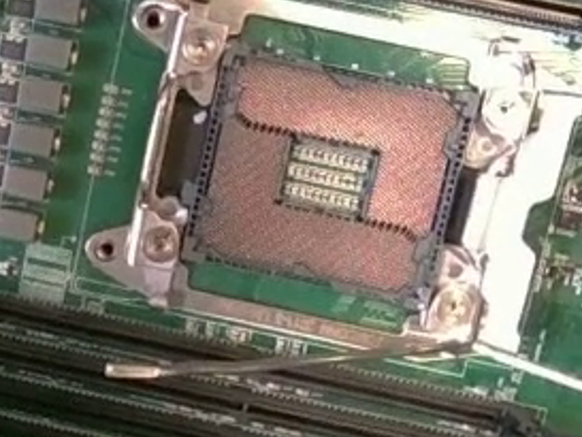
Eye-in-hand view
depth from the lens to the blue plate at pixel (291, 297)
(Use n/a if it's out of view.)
n/a

